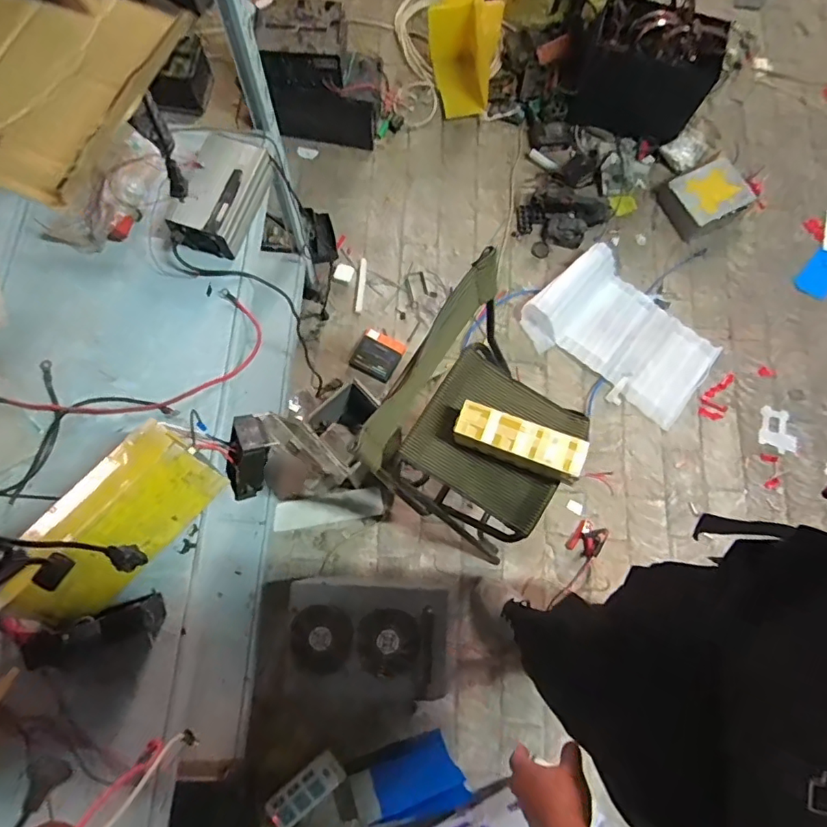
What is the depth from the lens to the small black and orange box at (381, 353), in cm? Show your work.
Edges: (356, 344), (397, 365)
Physical span across the line of sight: about 13.3 cm
Apparent span = sqrt((397 - 356)^2 + (365 - 344)^2) = 46 px
Focal length: about 530 px
Distance from the camera = focal length * physical span / apparent span = 530 * 13.3 / 46 = 153.2 cm
